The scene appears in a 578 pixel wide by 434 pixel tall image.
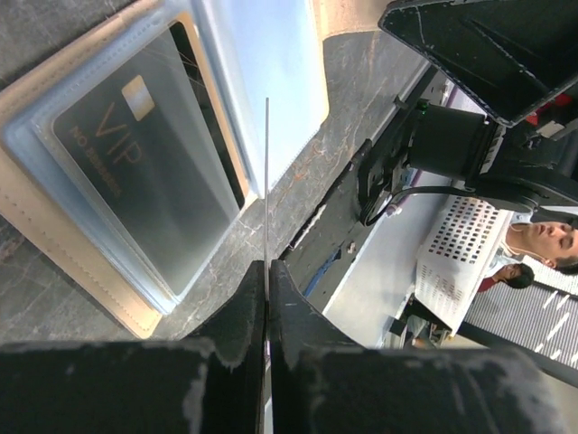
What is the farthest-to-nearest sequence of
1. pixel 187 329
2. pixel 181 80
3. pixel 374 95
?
1. pixel 374 95
2. pixel 187 329
3. pixel 181 80

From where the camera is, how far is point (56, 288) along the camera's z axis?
0.12m

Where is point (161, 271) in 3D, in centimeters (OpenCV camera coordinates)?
(-4.7, 2.0, 14.2)

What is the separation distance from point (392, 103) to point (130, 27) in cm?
27.1

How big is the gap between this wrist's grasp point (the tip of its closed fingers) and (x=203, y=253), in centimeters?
3.1

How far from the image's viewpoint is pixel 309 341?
7.5 centimetres

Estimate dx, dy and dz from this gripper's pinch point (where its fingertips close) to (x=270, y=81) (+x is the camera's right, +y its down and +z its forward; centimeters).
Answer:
(0.0, -7.7, 1.9)

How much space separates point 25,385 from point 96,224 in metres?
0.09

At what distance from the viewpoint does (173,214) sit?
0.14 m

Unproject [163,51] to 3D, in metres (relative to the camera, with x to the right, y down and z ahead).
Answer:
(-0.038, -0.050, 0.116)

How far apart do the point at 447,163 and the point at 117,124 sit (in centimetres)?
31.2

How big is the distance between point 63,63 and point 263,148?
0.09 metres

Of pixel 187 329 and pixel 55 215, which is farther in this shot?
pixel 187 329

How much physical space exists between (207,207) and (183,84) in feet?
0.16

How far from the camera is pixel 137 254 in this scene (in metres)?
0.13

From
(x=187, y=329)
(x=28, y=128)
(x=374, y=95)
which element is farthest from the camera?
(x=374, y=95)

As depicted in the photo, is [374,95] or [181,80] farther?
[374,95]

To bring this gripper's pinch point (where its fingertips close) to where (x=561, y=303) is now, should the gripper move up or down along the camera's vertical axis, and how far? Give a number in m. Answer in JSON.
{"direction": "down", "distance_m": 0.866}

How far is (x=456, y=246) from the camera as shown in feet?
2.21

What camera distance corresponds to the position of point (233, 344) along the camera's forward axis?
0.07 metres

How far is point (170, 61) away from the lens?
4.69 inches

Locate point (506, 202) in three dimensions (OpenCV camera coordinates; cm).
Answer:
(17.5, -1.2, 32.1)

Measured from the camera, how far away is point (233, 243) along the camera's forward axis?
0.661 ft

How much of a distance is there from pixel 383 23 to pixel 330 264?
0.633 feet

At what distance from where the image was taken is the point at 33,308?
117mm

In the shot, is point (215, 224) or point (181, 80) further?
point (215, 224)

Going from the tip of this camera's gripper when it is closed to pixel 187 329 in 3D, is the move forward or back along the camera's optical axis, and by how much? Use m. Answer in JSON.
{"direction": "forward", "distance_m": 0.042}
